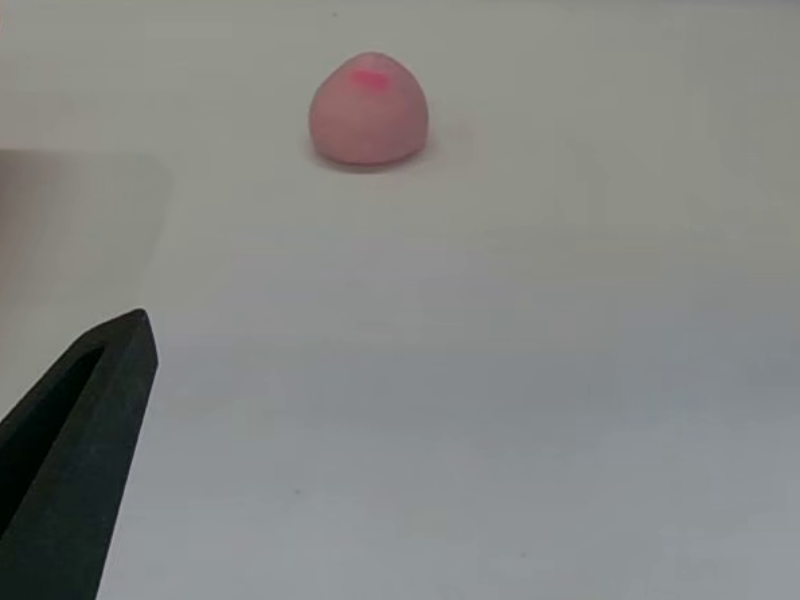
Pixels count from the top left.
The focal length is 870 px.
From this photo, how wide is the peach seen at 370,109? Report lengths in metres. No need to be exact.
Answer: 0.06m
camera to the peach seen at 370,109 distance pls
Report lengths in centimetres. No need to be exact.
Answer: 46cm
